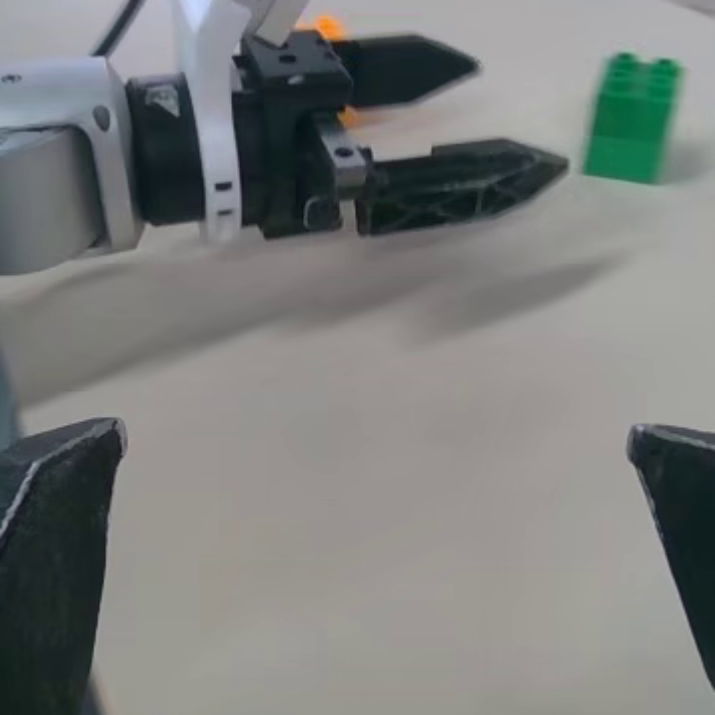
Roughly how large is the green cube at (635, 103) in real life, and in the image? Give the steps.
Real span: about 4.6 cm
Endpoints: (620, 179), (644, 62)
Apparent span = sqrt((644 - 620)^2 + (179 - 62)^2) = 119 px
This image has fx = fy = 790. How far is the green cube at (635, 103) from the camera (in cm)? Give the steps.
Depth = focal length * real span / apparent span = 790 * 4.6 / 119 = 30.5 cm
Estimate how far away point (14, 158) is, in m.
0.228
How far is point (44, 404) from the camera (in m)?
0.259
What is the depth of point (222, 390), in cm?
25.5
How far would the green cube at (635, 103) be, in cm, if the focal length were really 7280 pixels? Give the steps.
Depth = focal length * real span / apparent span = 7280 * 4.6 / 119 = 281.4 cm
